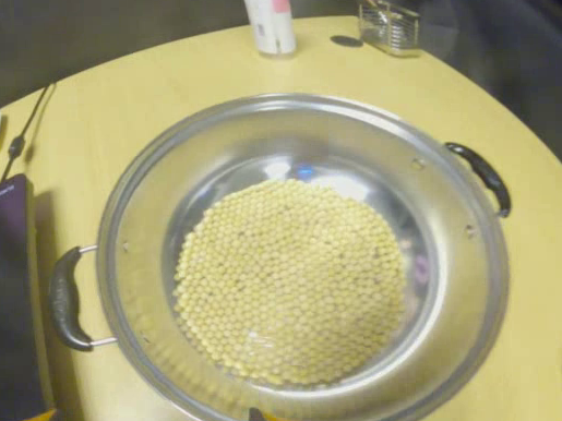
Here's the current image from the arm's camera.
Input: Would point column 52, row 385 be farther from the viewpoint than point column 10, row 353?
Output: Yes
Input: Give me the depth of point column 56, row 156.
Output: About 371 millimeters
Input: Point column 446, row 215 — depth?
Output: About 270 millimeters
